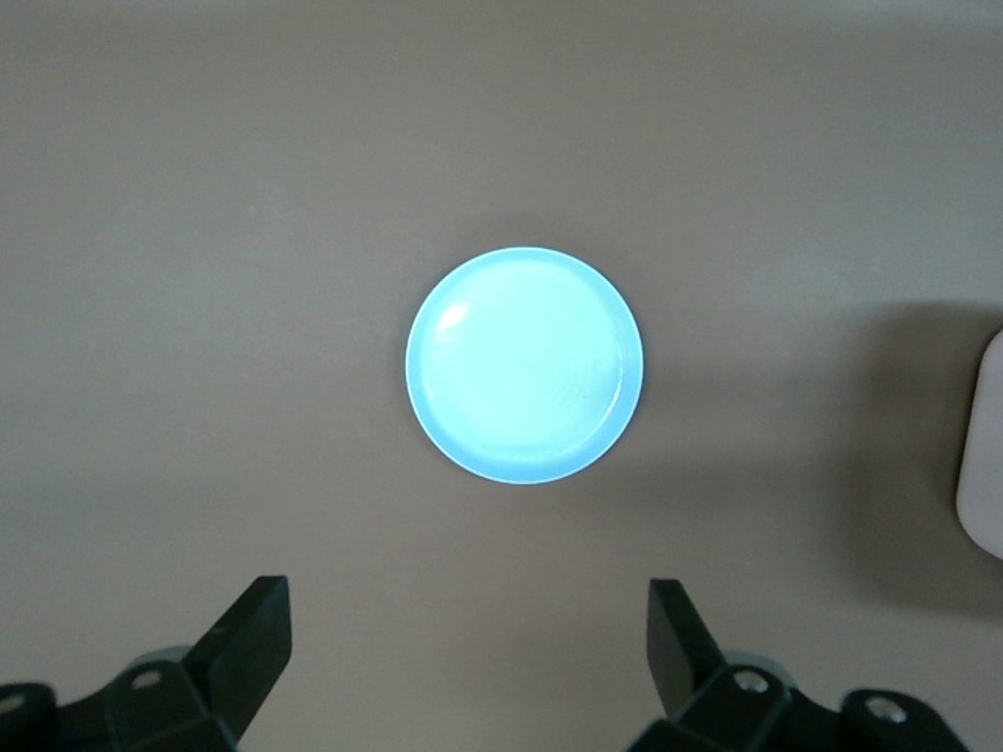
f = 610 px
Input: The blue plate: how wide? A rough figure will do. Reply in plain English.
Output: That'd be about 7 inches.
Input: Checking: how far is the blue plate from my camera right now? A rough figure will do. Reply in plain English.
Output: Maybe 19 inches.
